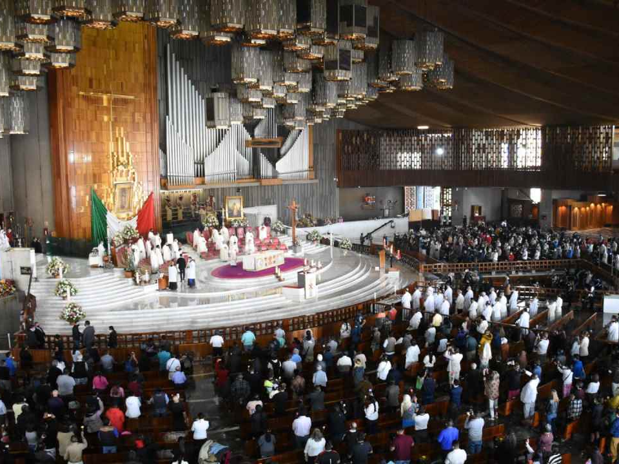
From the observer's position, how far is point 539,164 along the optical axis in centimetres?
3408

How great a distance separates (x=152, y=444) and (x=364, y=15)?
388 inches

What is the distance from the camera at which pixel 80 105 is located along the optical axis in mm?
24300

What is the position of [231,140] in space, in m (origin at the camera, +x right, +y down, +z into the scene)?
(-3.51, -4.10, 30.33)

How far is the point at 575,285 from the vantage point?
71.7ft

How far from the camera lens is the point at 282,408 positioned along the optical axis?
440 inches

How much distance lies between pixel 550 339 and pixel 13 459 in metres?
11.0

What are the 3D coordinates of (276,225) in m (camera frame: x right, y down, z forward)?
(-1.45, -0.27, 30.13)

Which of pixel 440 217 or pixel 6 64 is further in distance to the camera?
pixel 440 217

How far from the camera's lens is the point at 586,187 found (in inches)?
1213

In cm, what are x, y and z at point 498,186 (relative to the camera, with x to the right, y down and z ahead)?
(988, -237, 3453)

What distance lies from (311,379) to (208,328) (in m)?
3.71

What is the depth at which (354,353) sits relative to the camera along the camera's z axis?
1448 cm

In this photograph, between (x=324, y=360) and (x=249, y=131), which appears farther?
(x=249, y=131)

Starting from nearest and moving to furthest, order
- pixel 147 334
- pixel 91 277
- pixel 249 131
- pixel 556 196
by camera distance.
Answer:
pixel 147 334
pixel 91 277
pixel 249 131
pixel 556 196

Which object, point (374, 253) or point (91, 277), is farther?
point (374, 253)

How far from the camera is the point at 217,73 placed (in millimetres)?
29435

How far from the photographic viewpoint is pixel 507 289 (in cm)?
1910

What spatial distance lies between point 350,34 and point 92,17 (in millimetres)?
5479

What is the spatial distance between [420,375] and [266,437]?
4072 millimetres

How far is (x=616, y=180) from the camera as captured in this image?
29751 millimetres

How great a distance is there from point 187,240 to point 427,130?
16337 millimetres

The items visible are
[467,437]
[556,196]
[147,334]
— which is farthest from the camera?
[556,196]
